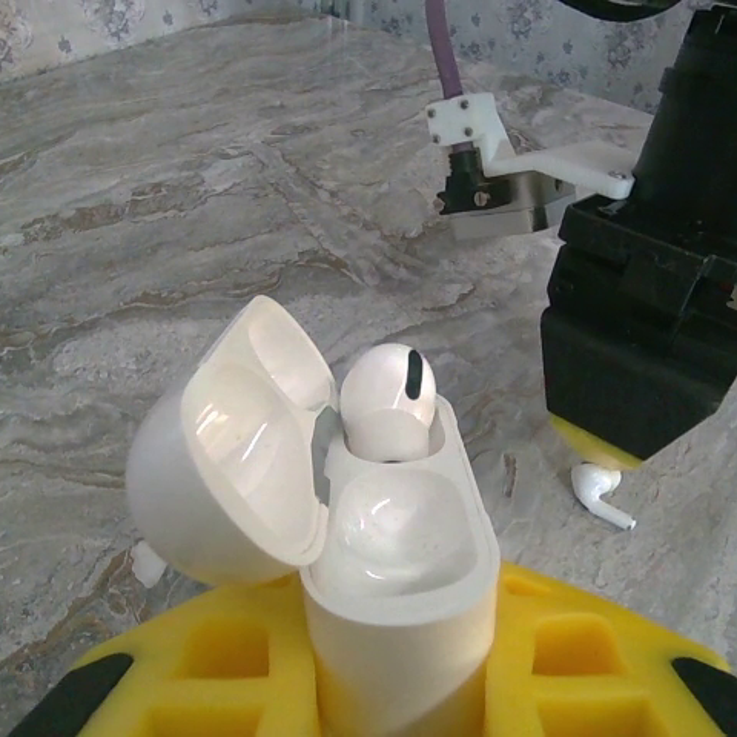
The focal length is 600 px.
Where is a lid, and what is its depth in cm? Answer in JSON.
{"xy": [224, 505], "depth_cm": 5.5}
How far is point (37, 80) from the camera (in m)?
0.500
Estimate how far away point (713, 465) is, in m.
0.280
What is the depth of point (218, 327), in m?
0.313
